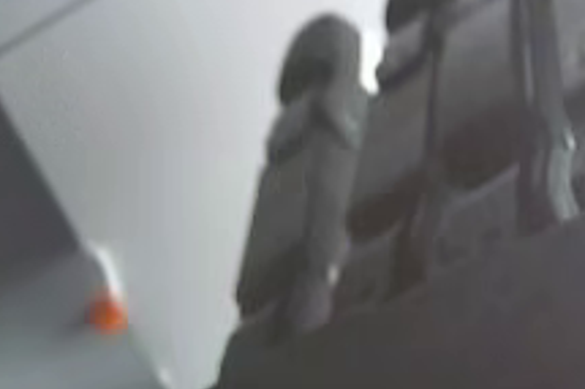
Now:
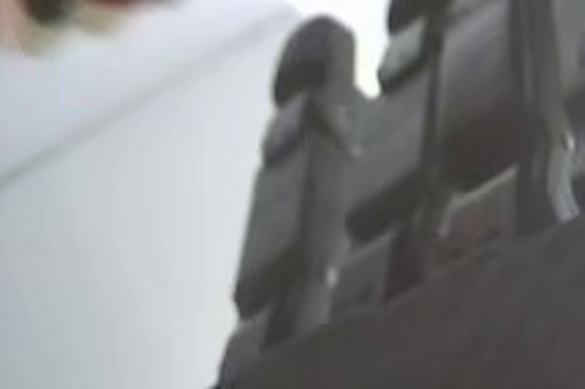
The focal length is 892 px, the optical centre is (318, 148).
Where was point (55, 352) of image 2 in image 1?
[143, 168]
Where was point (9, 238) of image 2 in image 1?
[96, 55]
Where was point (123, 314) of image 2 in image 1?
[210, 133]
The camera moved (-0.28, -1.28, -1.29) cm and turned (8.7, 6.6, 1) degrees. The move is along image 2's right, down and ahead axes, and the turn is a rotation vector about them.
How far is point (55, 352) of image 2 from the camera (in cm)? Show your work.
In image 1: (143, 168)
Lens distortion: small
Without the rotation = (143, 168) rotated by (-8.7, -6.6, -1) degrees = (31, 312)
Shift in y = 312 - 352 = -40 px
Pixels from centre = 312 - 148 = 164 px
Depth = (focal length · move down - pixels from centre · move ahead) / shift = (892 · (-1.28) - 164 · (-1.29)) / (-40) = (-1141.76 - (-211.56)) / (-40) = -930.2 / (-40) = 23.3 cm
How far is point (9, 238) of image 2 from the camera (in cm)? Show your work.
In image 1: (96, 55)
Lens distortion: small
Without the rotation = (96, 55) rotated by (-8.7, -6.6, -1) degrees = (-16, 195)
Shift in y = 195 - 238 = -43 px
Pixels from centre = 195 - 148 = 47 px
Depth = (focal length · move down - pixels from centre · move ahead) / shift = (892 · (-1.28) - 47 · (-1.29)) / (-43) = (-1141.76 - (-60.63)) / (-43) = -1081.13 / (-43) = 25.1 cm
